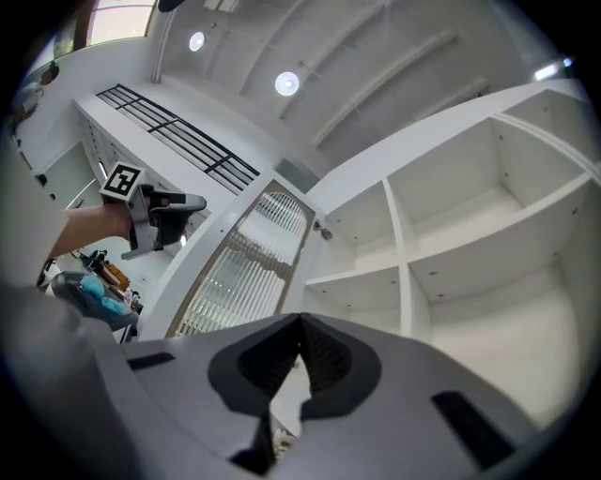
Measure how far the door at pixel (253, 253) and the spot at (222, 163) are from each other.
My estimate is 2.5 m.

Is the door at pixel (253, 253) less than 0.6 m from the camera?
yes

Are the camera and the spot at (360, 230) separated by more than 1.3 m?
no

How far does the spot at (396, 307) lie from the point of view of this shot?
Its depth is about 0.3 m.

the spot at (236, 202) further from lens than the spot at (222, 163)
no

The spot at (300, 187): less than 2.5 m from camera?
no

